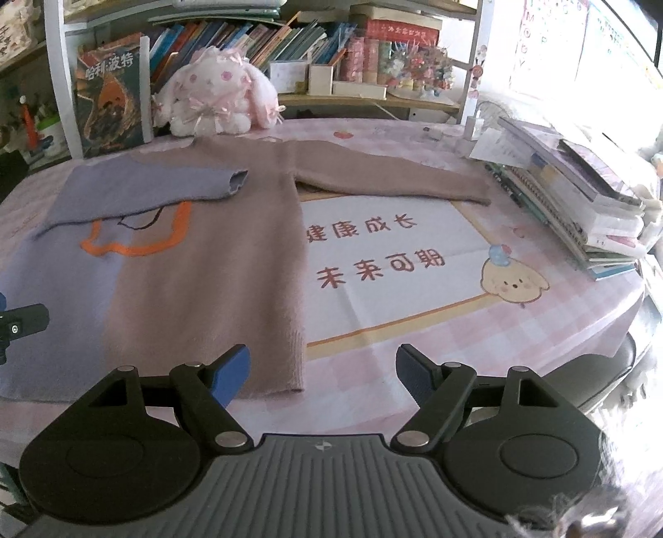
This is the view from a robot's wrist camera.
Q1. Where in the image can you see the pink checked cloth? Format: JSON
A1. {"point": [497, 331]}

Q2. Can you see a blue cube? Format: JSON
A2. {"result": false}

Q3. Point to a tan sleeve. Format: JSON
A3. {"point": [394, 178]}

Q4. Please report the distance between the lens and the printed mat at (x=394, y=257). Answer in m. Format: JSON
A4. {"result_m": 0.301}

